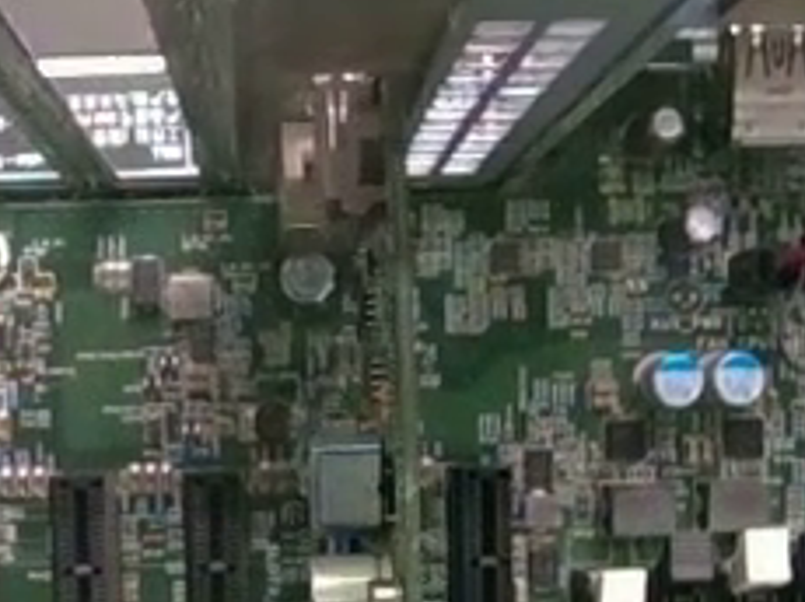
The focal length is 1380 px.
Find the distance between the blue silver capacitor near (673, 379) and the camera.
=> It's about 208 millimeters away.
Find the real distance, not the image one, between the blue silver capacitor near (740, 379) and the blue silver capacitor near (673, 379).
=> About 10 millimeters apart.
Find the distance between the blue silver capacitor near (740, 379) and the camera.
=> I'd say 208 millimeters.
